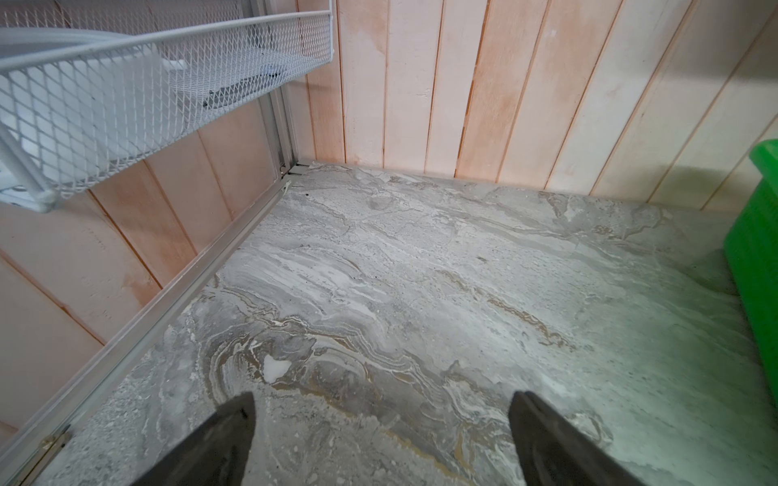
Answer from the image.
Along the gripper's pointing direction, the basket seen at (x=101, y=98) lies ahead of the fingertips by 78 mm.
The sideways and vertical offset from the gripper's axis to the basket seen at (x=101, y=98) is 129 mm to the left and 89 mm up.
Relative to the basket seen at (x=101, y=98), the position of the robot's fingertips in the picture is lower.
